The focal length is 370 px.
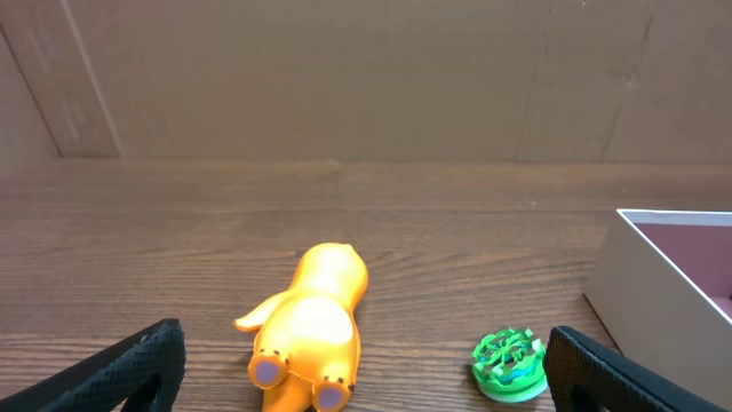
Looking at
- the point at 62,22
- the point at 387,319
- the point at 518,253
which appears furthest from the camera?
the point at 62,22

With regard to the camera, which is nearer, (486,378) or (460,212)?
(486,378)

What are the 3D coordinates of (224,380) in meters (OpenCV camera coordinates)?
(-0.104, 0.126, 0.269)

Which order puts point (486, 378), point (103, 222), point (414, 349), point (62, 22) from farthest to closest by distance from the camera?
point (62, 22), point (103, 222), point (414, 349), point (486, 378)

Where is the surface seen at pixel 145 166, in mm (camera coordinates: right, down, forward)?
(-361, -67, 599)

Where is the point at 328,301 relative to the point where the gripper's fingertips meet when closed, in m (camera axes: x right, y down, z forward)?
(-0.025, 0.029, 0.154)

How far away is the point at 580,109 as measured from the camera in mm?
569

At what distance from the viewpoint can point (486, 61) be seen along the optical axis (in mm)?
535

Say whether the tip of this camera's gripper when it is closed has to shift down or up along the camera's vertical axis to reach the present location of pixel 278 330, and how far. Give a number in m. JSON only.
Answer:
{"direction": "down", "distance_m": 0.039}

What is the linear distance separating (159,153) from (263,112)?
0.200 meters

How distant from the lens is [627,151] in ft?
1.978

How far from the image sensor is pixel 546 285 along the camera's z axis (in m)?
0.357

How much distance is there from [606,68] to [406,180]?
335 mm

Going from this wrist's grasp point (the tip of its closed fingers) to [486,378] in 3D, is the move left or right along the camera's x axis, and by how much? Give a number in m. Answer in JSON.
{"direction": "right", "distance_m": 0.080}

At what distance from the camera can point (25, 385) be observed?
266 millimetres

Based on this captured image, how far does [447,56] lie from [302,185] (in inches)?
11.01

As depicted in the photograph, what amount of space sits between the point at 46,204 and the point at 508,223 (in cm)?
60.4

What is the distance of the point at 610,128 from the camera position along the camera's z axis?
22.96 inches

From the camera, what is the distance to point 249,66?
54.5 cm

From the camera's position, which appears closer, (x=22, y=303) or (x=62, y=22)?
(x=22, y=303)

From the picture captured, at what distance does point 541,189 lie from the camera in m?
0.529

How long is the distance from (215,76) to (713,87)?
74.4 centimetres

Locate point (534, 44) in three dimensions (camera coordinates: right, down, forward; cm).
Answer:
(23.6, -23.1, 52.2)

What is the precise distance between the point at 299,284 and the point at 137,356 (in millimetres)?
203

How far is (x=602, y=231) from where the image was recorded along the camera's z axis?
0.437 m

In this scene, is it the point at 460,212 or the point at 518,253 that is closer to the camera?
the point at 518,253

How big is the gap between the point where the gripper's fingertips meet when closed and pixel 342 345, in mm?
139
